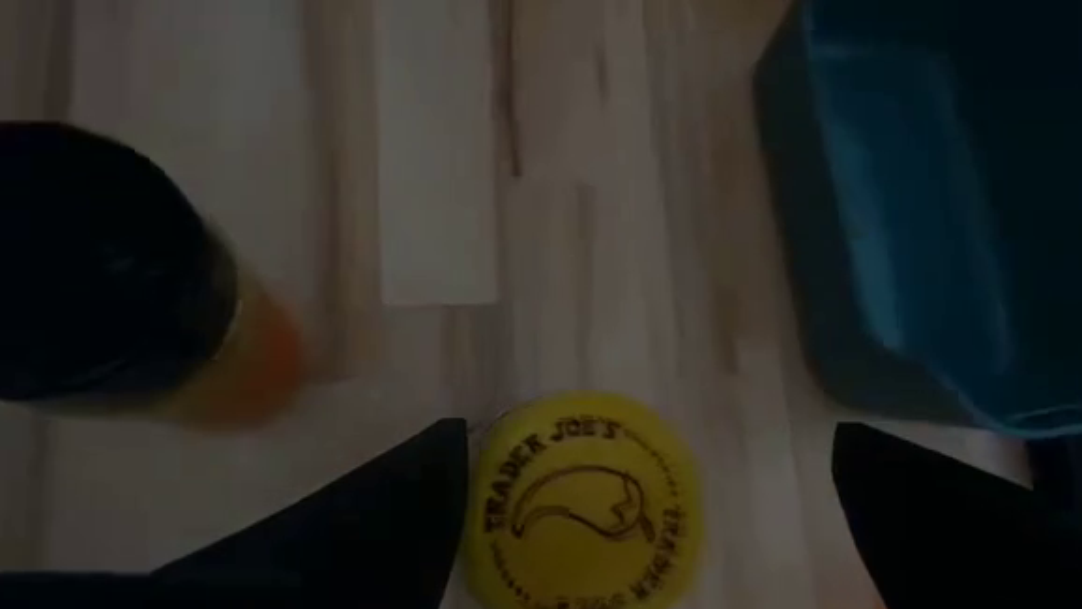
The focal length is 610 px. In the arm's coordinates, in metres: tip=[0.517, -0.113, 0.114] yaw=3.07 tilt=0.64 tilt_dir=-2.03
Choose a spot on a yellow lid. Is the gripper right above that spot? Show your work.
Yellow lid: at (583, 516)
Where the gripper would land: (647, 449)
Gap right in the image ≈ -0.013 m
Gap up in the image ≈ -0.012 m
Image right, in the arm's axes = (cos(yaw), sin(yaw)) = (cos(3.07), sin(3.07)) = (-0.997, 0.072)
Image up, in the arm's axes = (-sin(yaw), cos(yaw)) = (-0.072, -0.997)
Move = gap right * image right + gap up * image up = -0.013 * (-0.997, 0.072) + (-0.012) * (-0.072, -0.997) = (0.014, 0.011) m
Target = tip + move = (0.517, -0.113) + (0.014, 0.011) = (0.531, -0.102) m
Length of the move = sqrt(0.014^2 + 0.011^2) = 0.018 m
Lined up (within 0.02 m)? 0.018 < 0.02, so yes
